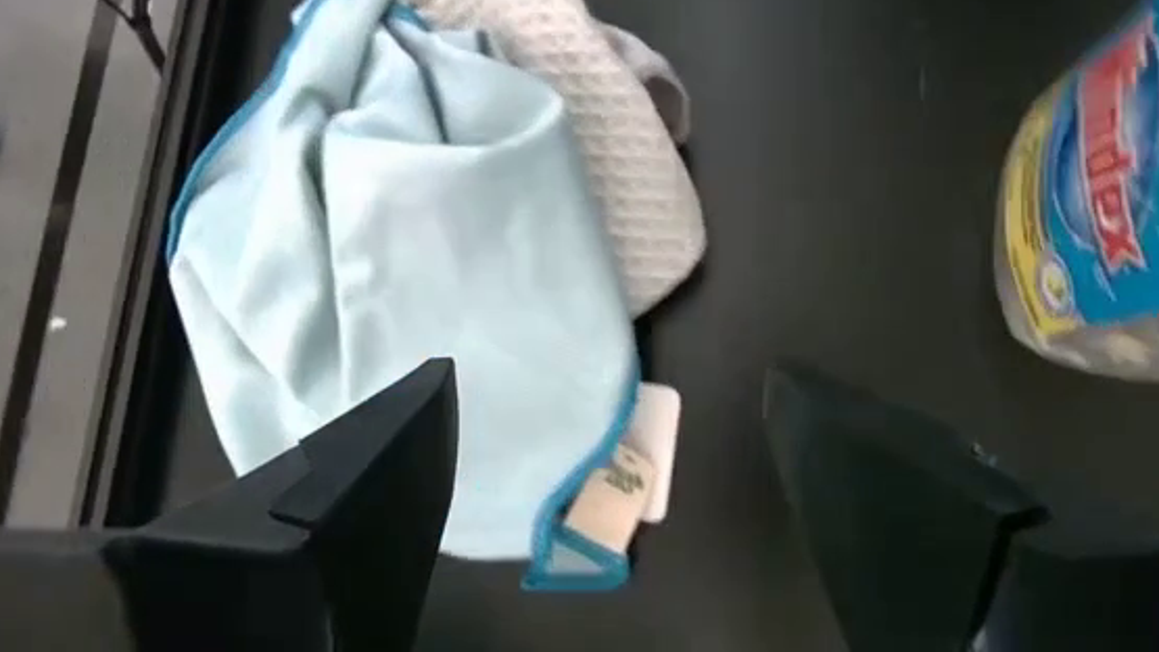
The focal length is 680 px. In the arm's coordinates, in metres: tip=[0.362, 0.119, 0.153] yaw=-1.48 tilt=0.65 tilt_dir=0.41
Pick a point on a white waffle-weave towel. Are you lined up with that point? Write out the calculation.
White waffle-weave towel: pixel (583, 99)
Spot straight below the gripper: (683, 437)
Error right in the image ≈ -0.022 m
Error up in the image ≈ 0.106 m
Image right, in the arm's axes = (cos(yaw), sin(yaw)) = (cos(-1.48), sin(-1.48)) = (0.091, -0.996)
Image up, in the arm's axes = (-sin(yaw), cos(yaw)) = (0.996, 0.091)
Move = error right × image right + error up × image up = -0.022 × (0.091, -0.996) + 0.106 × (0.996, 0.091) = (0.104, 0.032) m
Target = tip + move = (0.362, 0.119) + (0.104, 0.032) = (0.466, 0.151) m
Distance to move = √(0.104² + 0.032²) = 0.109 m
Lined up (within 0.02 m)? 0.109 ≥ 0.02, so no
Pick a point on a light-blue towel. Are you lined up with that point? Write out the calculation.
Light-blue towel: pixel (416, 214)
Spot straight below the gripper: (683, 437)
Error right in the image ≈ -0.073 m
Error up in the image ≈ 0.064 m
Image right, in the arm's axes = (cos(yaw), sin(yaw)) = (cos(-1.48), sin(-1.48)) = (0.091, -0.996)
Image up, in the arm's axes = (-sin(yaw), cos(yaw)) = (0.996, 0.091)
Move = error right × image right + error up × image up = -0.073 × (0.091, -0.996) + 0.064 × (0.996, 0.091) = (0.057, 0.079) m
Target = tip + move = (0.362, 0.119) + (0.057, 0.079) = (0.419, 0.198) m
Distance to move = √(0.057² + 0.079²) = 0.097 m
Lined up (within 0.02 m)? 0.097 ≥ 0.02, so no
